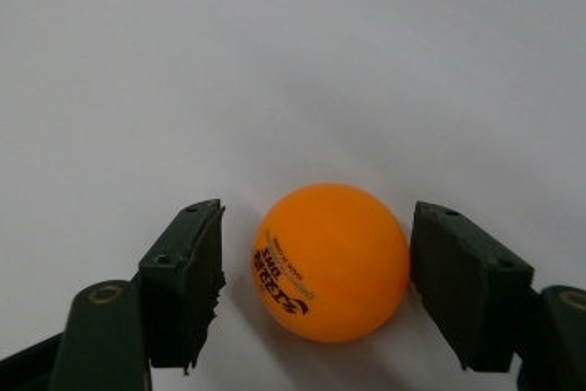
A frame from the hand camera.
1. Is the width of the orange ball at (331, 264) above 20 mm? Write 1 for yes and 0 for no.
1
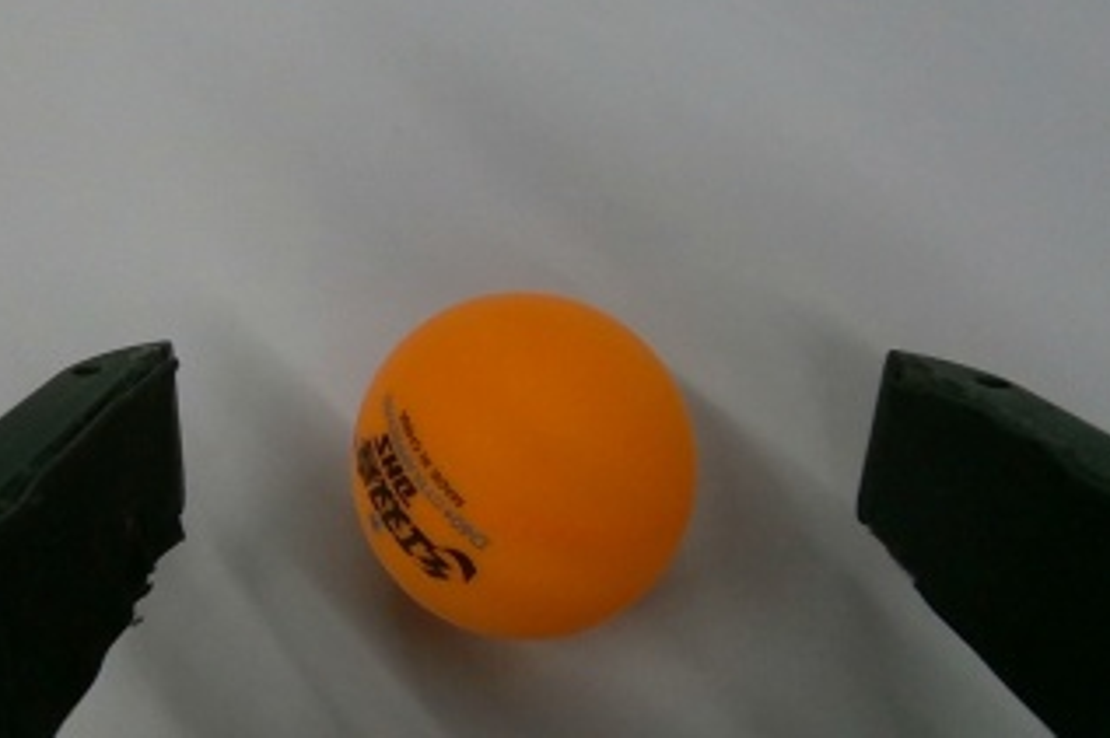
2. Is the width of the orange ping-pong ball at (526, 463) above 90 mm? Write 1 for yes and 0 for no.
0
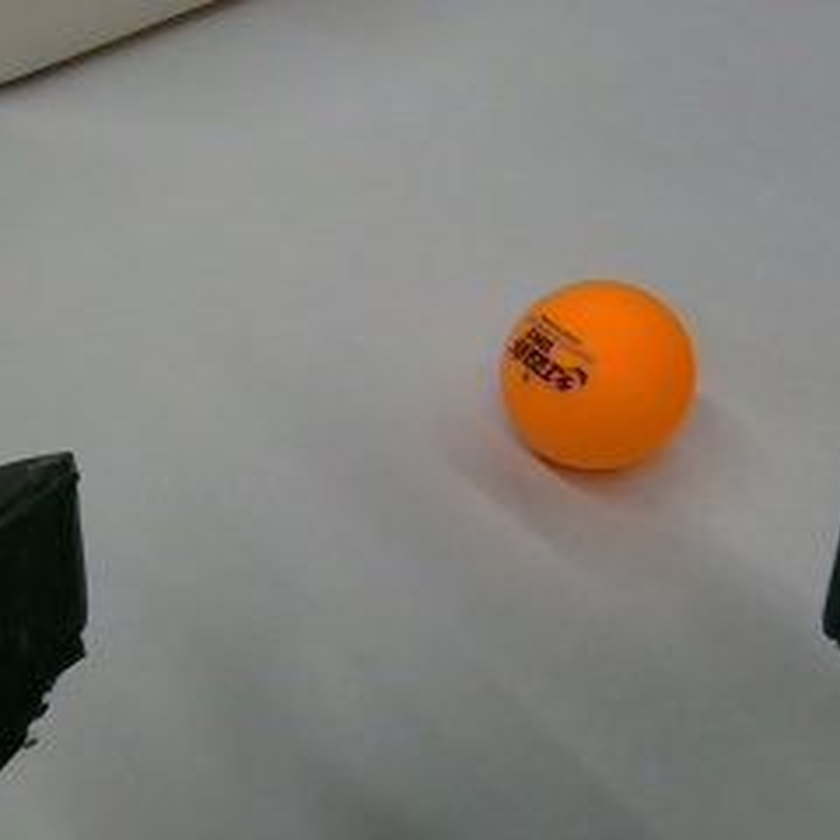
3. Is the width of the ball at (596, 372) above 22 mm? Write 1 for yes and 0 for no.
1
